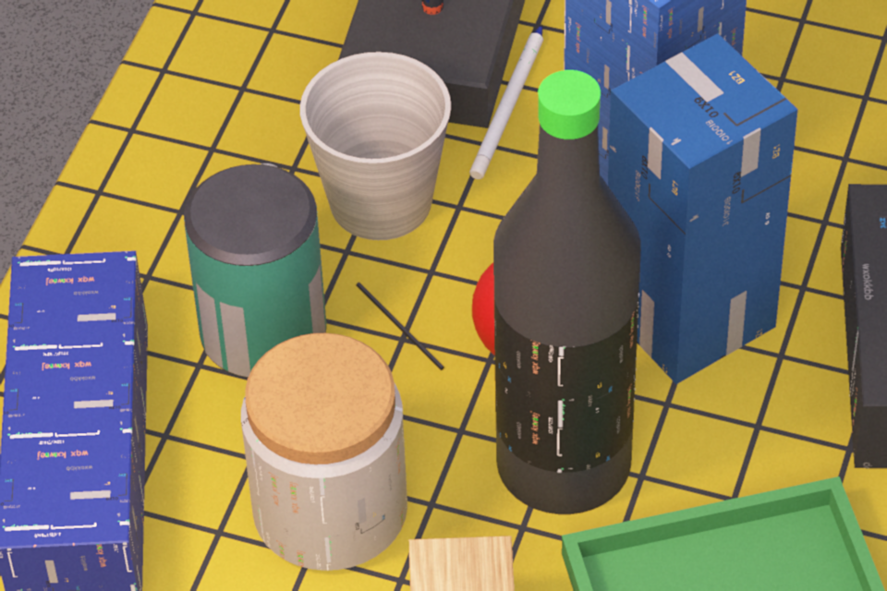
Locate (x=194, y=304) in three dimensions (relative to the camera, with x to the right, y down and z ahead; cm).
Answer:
(-14.6, 0.5, 177.0)

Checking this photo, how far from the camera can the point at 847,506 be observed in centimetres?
164.6

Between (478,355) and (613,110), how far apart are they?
0.19 meters

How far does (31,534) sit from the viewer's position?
1583 mm

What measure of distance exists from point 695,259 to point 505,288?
0.483ft

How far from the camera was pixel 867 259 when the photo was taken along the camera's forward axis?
5.590 feet

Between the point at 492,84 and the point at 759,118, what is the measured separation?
10.90 inches

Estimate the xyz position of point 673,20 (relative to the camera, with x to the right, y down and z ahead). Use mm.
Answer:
(126, -151, 1657)

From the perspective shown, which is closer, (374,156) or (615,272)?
(615,272)

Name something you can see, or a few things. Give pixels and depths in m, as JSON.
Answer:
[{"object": "bottle", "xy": [565, 317], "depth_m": 1.534}, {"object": "can", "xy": [253, 263], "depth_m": 1.650}]

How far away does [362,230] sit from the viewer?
179.2 centimetres

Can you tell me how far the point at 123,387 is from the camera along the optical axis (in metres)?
1.64

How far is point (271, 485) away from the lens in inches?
62.89

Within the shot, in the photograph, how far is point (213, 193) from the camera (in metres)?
1.68

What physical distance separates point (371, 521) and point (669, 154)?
0.830 ft

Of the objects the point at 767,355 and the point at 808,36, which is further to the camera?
the point at 808,36

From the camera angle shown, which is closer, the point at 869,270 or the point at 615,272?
the point at 615,272

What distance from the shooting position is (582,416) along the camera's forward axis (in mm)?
1601
